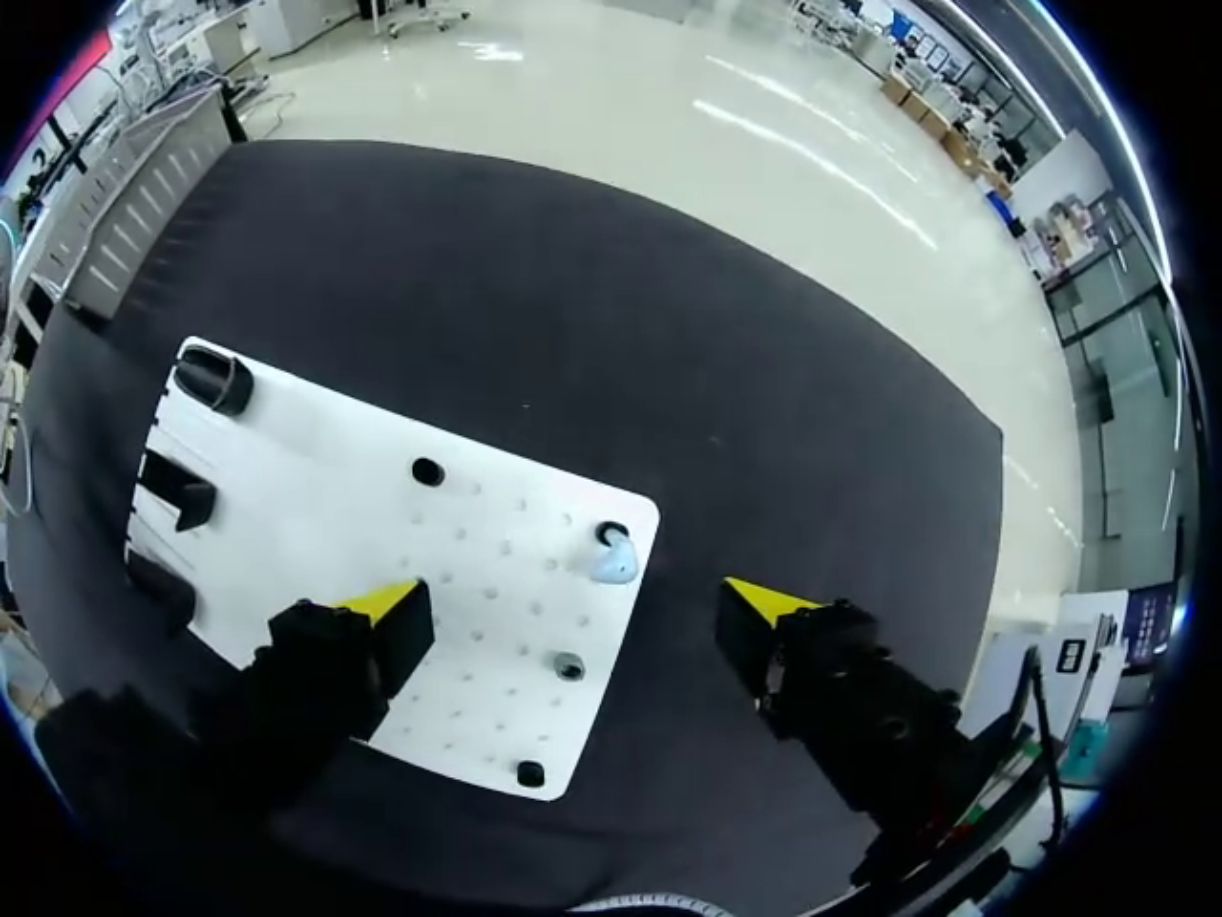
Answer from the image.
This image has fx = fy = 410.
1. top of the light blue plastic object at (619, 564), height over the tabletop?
Measured up from the tabletop, the highest point of the light blue plastic object at (619, 564) is at 1.5 inches.
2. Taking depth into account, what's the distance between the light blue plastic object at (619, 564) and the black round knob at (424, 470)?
The distance from the light blue plastic object at (619, 564) to the black round knob at (424, 470) is 3.4 inches.
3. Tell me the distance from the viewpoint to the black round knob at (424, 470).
The depth at the black round knob at (424, 470) is 6.1 inches.
